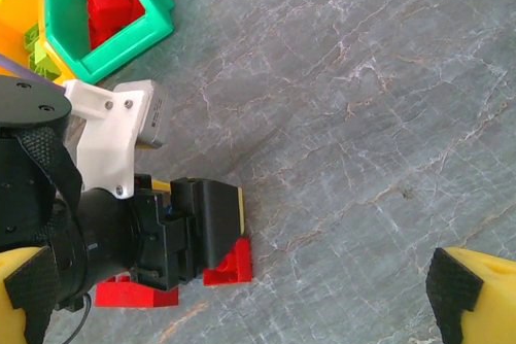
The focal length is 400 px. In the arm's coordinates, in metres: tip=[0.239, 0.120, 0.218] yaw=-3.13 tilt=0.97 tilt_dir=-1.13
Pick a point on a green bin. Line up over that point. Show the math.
Green bin: pixel (129, 52)
Spot straight below the gripper: (408, 275)
Gap right in the picture ≈ -0.234 m
Gap up in the picture ≈ 0.219 m
Picture right, in the arm's axes = (cos(yaw), sin(yaw)) = (cos(-3.13), sin(-3.13)) = (-1.000, -0.012)
Picture up, in the arm's axes = (-sin(yaw), cos(yaw)) = (0.012, -1.000)
Move = gap right × picture right + gap up × picture up = -0.234 × (-1.000, -0.012) + 0.219 × (0.012, -1.000) = (0.237, -0.216) m
Goal = tip + move = (0.239, 0.120) + (0.237, -0.216) = (0.476, -0.096) m
Length of the move = √(0.237² + (-0.216)²) = 0.321 m
Already lined up (within 0.02 m)? 0.321 ≥ 0.02, so no
